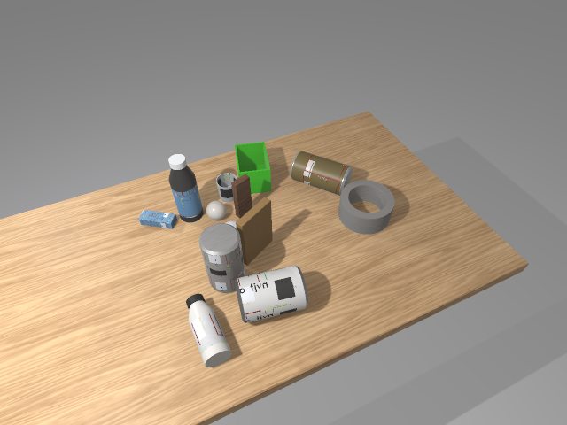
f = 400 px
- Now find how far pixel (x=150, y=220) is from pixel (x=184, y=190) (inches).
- 4.4 inches
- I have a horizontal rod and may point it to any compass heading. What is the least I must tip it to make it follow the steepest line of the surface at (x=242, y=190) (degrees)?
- 90 degrees
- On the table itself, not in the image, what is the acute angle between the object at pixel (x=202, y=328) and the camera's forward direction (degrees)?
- 27 degrees
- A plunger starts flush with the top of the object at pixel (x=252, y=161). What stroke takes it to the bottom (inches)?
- 2.4 inches
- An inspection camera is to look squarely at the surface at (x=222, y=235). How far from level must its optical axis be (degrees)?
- 90 degrees
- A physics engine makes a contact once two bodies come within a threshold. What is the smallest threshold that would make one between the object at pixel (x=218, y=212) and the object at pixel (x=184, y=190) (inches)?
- 0.4 inches
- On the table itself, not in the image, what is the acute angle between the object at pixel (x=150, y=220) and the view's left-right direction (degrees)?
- 10 degrees
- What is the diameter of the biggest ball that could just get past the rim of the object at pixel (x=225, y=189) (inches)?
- 1.6 inches
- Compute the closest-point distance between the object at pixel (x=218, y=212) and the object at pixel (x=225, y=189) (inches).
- 0.9 inches
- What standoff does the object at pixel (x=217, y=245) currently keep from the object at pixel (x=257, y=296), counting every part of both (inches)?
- 0.2 inches
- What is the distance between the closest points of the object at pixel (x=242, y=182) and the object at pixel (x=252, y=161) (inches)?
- 1.4 inches
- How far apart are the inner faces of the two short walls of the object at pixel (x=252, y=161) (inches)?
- 3.4 inches
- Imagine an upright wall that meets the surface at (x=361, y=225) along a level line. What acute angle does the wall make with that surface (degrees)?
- 0 degrees
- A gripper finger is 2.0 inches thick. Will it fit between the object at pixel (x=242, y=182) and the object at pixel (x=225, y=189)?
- no
